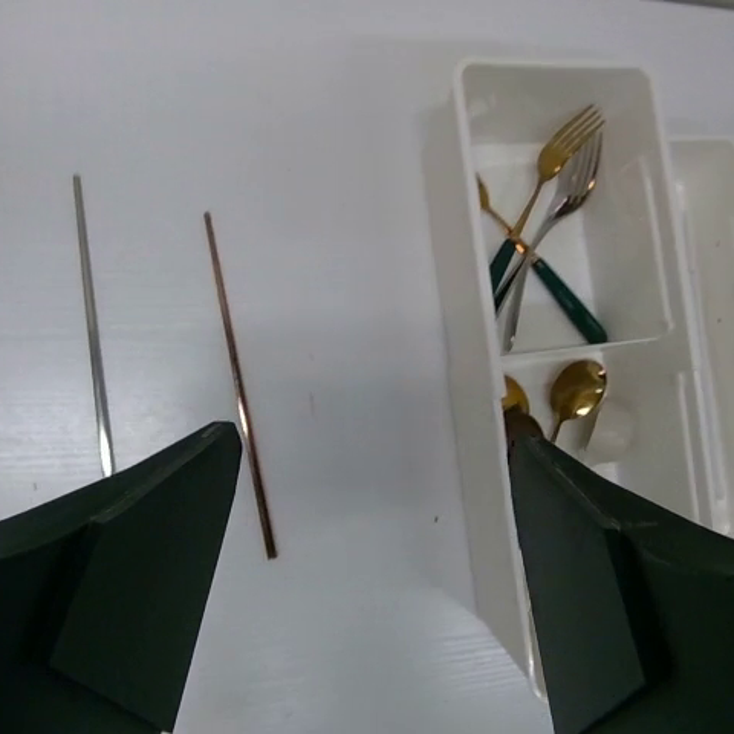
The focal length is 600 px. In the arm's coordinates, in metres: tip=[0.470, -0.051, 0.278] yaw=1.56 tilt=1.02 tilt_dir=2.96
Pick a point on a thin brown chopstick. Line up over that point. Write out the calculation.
Thin brown chopstick: at (208, 225)
Where the gripper would land: (281, 438)
Offset right in the image ≈ -0.052 m
Offset up in the image ≈ 0.138 m
Image right, in the arm's axes = (cos(yaw), sin(yaw)) = (cos(1.56), sin(1.56)) = (0.011, 1.000)
Image up, in the arm's axes = (-sin(yaw), cos(yaw)) = (-1.000, 0.011)
Move = offset right × image right + offset up × image up = -0.052 × (0.011, 1.000) + 0.138 × (-1.000, 0.011) = (-0.139, -0.050) m
Goal = tip + move = (0.470, -0.051) + (-0.139, -0.050) = (0.331, -0.101) m
Distance to move = √((-0.139)² + (-0.050)²) = 0.148 m
Lined up before moving (within 0.02 m)? 0.148 ≥ 0.02, so no
